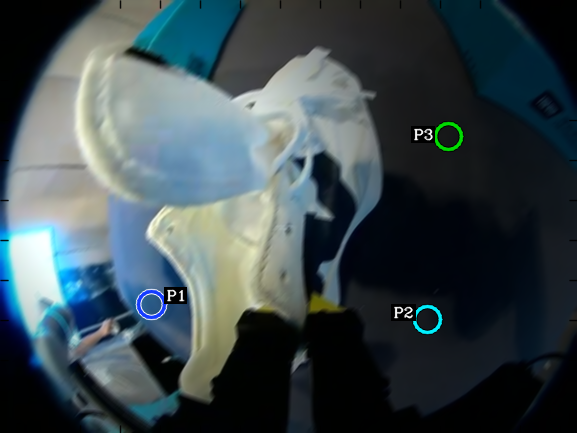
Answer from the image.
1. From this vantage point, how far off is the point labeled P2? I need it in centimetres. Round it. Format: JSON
{"estimate_cm": 17}
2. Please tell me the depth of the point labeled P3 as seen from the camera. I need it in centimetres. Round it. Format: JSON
{"estimate_cm": 14}
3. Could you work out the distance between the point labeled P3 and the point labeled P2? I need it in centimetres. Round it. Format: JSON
{"estimate_cm": 21}
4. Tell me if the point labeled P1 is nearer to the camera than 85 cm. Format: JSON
{"estimate": true}
